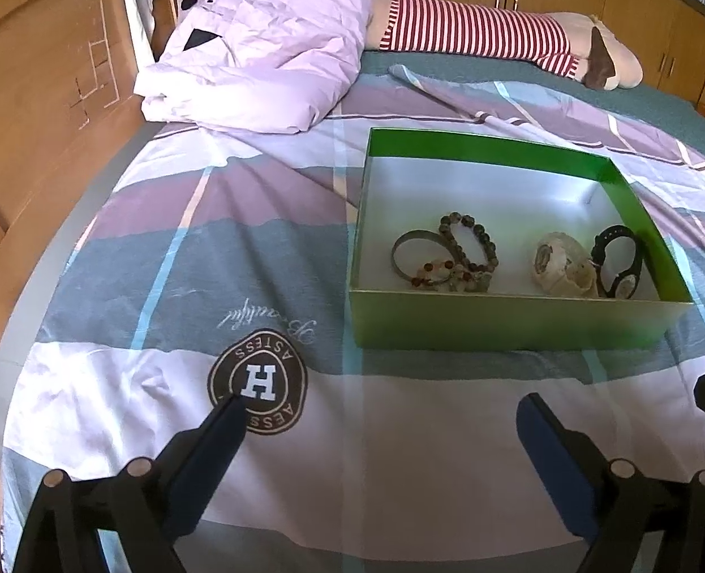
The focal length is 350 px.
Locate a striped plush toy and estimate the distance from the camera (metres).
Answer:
(493, 35), 0.695 metres

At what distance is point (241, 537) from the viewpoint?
175mm

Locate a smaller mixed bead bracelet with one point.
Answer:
(439, 275)

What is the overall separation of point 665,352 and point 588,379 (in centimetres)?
10.9

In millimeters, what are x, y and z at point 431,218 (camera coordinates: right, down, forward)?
(79, -69, 340)

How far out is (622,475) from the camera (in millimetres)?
55

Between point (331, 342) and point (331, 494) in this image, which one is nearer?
point (331, 494)

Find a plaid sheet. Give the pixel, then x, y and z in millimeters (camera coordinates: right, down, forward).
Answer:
[210, 255], at (-143, -31, 329)

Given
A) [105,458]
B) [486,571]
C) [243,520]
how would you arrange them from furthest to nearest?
[105,458] > [243,520] > [486,571]

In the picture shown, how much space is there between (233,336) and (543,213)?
339 mm

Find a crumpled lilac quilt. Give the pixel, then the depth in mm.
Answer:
(262,47), 452 mm

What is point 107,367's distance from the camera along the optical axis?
0.842 feet

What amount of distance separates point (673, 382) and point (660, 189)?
36.8cm

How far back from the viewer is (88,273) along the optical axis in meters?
0.337

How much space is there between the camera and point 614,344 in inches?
9.04

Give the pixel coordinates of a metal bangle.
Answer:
[416, 254]

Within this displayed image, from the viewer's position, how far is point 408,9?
0.688m

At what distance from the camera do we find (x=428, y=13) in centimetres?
68.9

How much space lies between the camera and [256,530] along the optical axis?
0.588 ft

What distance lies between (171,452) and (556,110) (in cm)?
73.5

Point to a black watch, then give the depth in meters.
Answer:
(617, 262), 0.283 meters

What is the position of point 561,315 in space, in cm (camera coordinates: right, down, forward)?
(13.9, 1.9, 20.3)

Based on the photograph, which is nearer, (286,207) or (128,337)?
(128,337)
